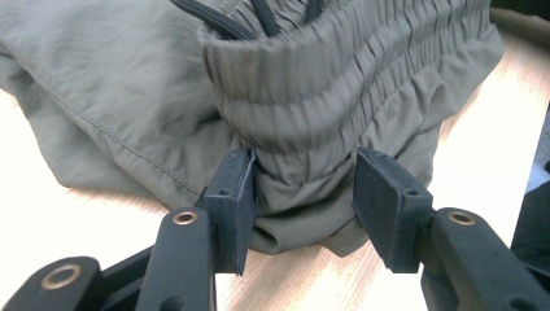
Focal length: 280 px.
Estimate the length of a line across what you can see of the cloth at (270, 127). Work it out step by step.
Actual size ≈ 22.4 cm
Endpoints: (33, 127), (439, 127)
Size in pixels = 439 − 33 = 406 px
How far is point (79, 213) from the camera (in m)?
0.14
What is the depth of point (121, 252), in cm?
12.9
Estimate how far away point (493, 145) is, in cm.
18.6
